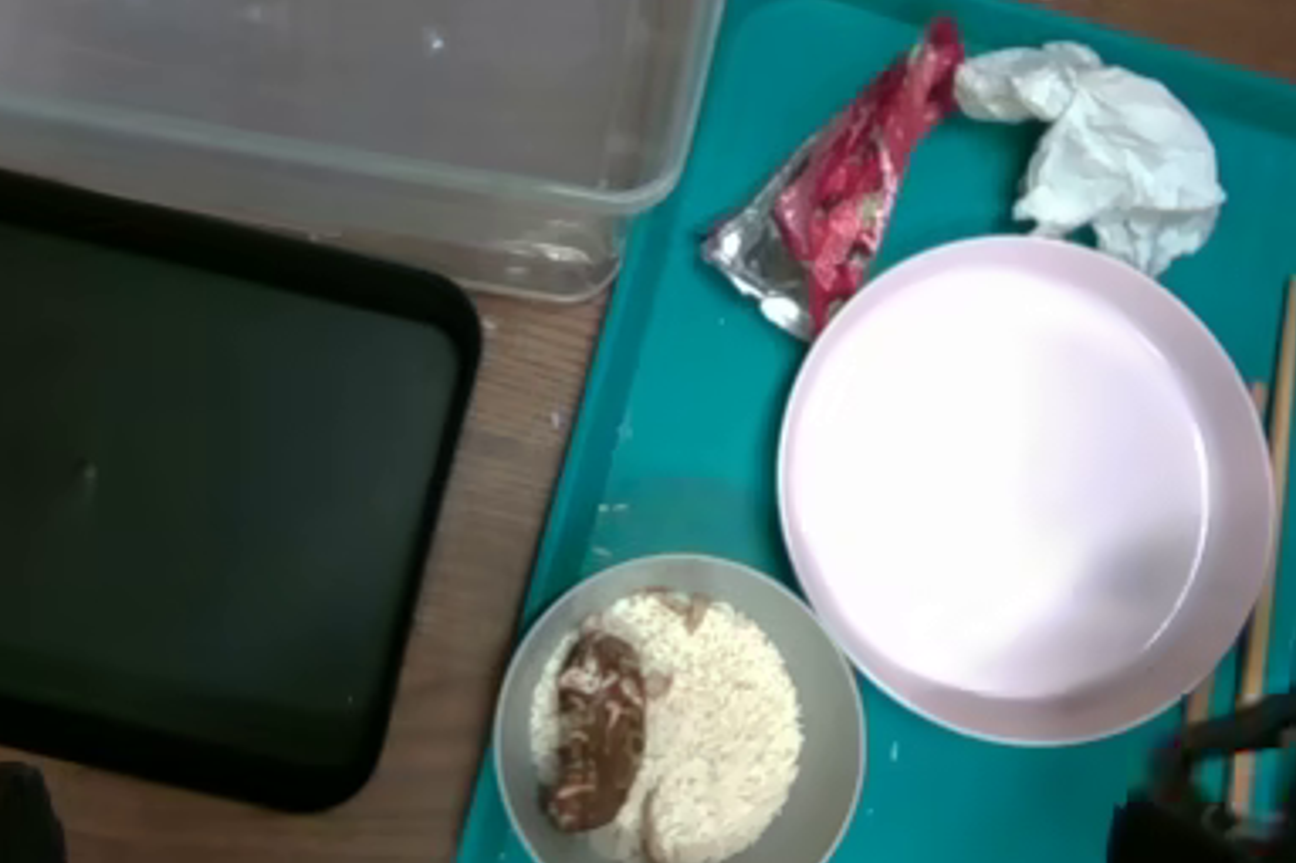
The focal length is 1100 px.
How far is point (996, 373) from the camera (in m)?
0.42
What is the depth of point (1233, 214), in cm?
44.1
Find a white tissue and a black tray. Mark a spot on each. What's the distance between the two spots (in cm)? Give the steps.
White tissue: pixel (1121, 167), depth ~ 39.9 cm
Black tray: pixel (18, 492), depth ~ 39.4 cm
Gap across the image ~ 41.7 cm
Depth gap = 39.9 - 39.4 = 0.5 cm
Distance = sqrt(gap across the image**2 + depth gap**2) = sqrt(41.7**2 + 0.5**2) = 41.7 cm
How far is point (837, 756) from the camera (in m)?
0.37
